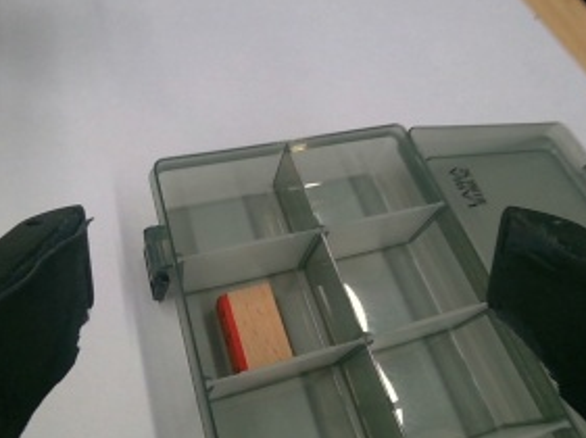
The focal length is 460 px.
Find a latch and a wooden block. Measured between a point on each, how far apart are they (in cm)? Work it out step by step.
Latch: at (159, 257), depth ≈ 18.9 cm
Wooden block: at (257, 345), depth ≈ 19.1 cm
Gap in the image plane ≈ 5.5 cm
Depth gap = 19.1 - 18.9 = 0.2 cm
Distance = √(gap in the image plane² + depth gap²) = √(5.5² + 0.2²) = 5.5 cm
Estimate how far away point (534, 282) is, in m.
0.08
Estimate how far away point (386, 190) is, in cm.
26.3
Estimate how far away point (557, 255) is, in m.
0.07
